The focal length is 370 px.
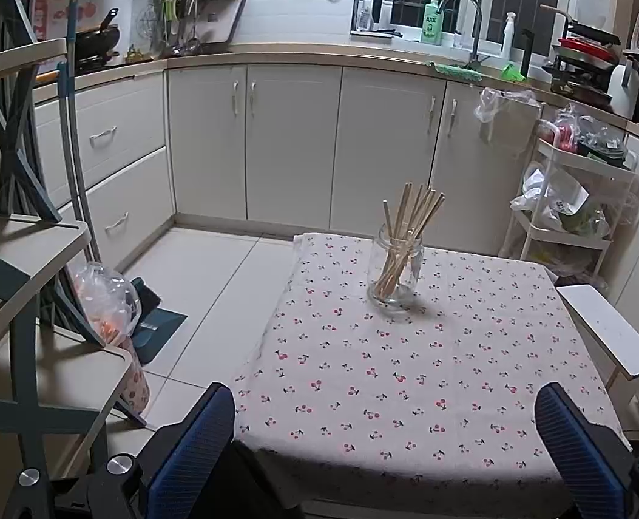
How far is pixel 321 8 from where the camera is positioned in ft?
5.341

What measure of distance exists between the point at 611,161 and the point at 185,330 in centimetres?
159.3

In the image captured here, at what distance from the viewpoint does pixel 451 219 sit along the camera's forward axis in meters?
1.477

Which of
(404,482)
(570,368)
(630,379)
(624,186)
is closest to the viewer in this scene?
(404,482)

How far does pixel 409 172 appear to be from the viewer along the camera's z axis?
4.674 feet

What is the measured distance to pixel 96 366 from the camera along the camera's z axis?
38.3cm

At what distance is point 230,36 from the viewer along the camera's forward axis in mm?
1711

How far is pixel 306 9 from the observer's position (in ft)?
5.382

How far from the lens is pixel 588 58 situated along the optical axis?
3.771 feet

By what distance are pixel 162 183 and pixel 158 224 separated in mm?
193

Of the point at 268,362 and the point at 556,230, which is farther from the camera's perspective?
the point at 556,230

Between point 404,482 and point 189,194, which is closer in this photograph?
point 404,482

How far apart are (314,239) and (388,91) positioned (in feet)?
2.627

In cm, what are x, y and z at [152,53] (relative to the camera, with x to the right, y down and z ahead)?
(-97.5, -113.7, 170.2)

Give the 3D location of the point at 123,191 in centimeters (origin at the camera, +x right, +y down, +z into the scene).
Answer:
(-80.7, -28.0, 135.9)

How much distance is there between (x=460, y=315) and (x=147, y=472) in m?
0.613

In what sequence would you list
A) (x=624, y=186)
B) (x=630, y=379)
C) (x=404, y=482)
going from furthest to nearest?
1. (x=624, y=186)
2. (x=630, y=379)
3. (x=404, y=482)

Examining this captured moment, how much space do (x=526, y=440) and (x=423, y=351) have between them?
206 mm

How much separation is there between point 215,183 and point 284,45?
0.798 meters

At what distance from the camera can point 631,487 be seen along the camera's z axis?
0.158 ft

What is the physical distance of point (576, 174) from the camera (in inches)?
41.26

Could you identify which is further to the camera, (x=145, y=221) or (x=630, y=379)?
(x=145, y=221)

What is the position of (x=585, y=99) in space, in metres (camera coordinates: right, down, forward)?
(1.028, -0.673, 1.120)
